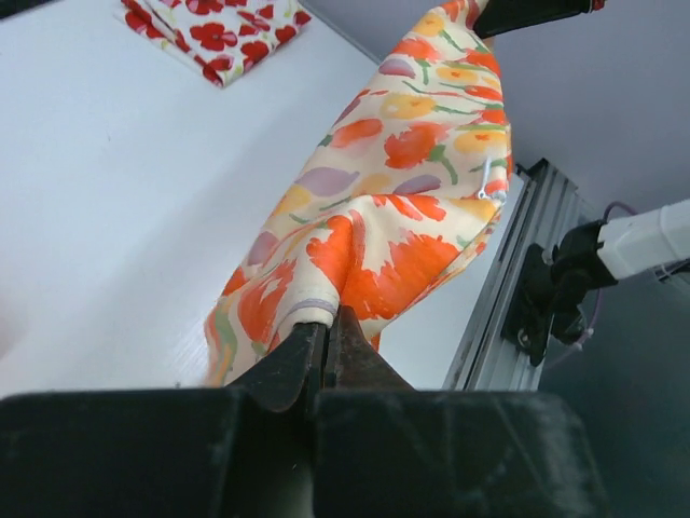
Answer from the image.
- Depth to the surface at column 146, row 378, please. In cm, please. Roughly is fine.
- 40 cm
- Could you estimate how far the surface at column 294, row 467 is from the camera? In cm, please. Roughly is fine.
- 6 cm
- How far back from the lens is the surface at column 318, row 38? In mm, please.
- 728 mm
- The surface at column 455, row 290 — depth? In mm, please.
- 601 mm
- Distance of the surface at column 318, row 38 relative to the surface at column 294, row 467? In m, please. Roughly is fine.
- 0.79 m
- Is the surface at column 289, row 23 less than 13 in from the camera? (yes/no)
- No
